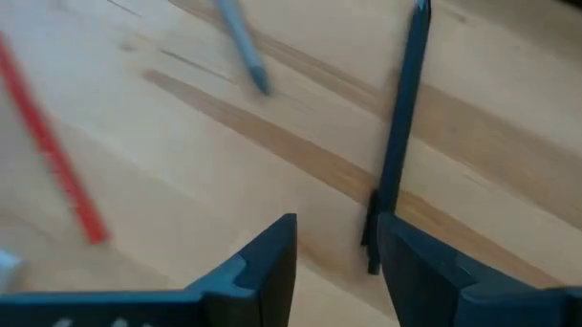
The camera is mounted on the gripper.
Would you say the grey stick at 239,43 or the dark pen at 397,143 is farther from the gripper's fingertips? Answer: grey stick
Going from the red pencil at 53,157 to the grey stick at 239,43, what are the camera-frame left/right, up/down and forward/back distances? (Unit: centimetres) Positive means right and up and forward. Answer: 11, 6, 0
